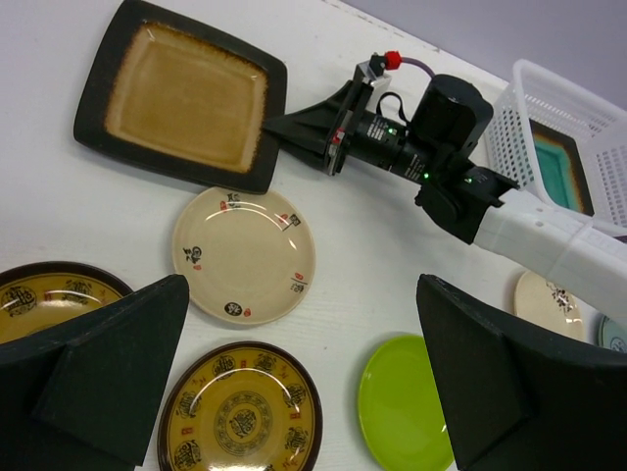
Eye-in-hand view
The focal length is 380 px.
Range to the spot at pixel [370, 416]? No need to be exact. 40 centimeters
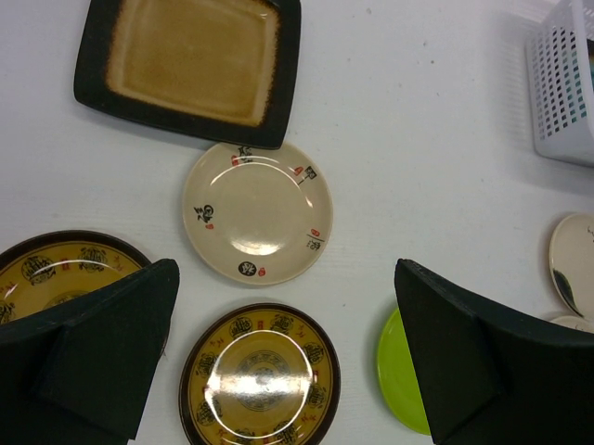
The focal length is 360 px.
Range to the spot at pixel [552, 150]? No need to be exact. 49 centimeters
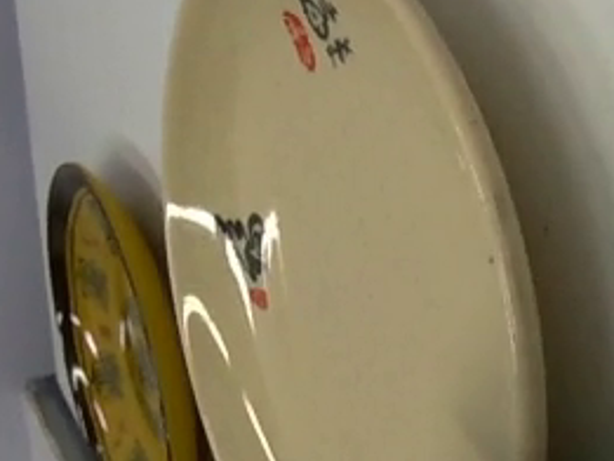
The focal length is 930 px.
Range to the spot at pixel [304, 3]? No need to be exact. 18 centimeters
